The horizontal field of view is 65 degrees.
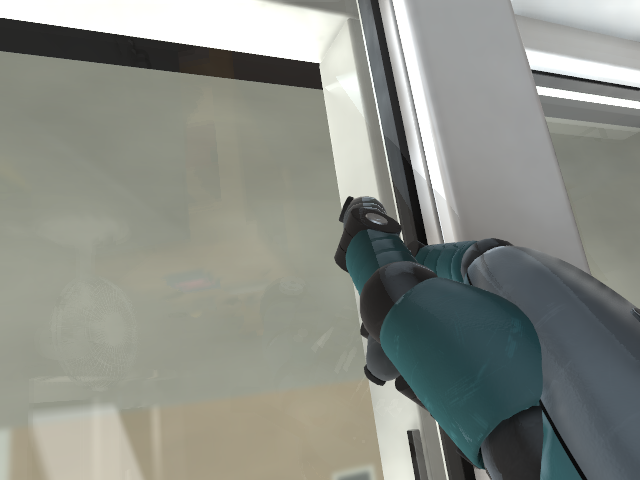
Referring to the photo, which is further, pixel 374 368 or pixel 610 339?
pixel 374 368

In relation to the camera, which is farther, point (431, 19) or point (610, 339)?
point (431, 19)

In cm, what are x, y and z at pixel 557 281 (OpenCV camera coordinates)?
(5.1, 0.9, 10.8)

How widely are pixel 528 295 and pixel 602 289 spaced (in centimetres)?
1.8

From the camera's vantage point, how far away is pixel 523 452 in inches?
3.37

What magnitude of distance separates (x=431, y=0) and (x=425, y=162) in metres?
0.087

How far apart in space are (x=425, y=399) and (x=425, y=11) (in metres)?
0.221

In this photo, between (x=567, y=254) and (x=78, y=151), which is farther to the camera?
(x=78, y=151)

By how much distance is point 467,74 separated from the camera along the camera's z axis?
253 mm

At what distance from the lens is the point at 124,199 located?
6.634ft

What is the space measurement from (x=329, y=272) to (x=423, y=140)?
6.652ft

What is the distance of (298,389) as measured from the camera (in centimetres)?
205.1

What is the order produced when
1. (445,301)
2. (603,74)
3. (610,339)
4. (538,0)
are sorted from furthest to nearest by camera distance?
(603,74), (538,0), (445,301), (610,339)

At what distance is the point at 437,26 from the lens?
0.851ft

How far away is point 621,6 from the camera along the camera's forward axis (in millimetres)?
591

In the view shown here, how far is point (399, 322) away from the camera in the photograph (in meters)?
0.113

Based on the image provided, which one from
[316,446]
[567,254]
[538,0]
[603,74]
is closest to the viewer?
[567,254]

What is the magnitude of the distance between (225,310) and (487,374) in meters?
2.005

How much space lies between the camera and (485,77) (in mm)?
254

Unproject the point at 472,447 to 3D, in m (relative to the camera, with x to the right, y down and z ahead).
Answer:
(0.029, 0.039, 0.094)

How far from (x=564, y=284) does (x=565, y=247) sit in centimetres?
13.9

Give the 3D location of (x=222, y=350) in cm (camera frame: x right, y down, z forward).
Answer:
(-38.5, 43.7, 198.3)

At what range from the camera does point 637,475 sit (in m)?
0.068
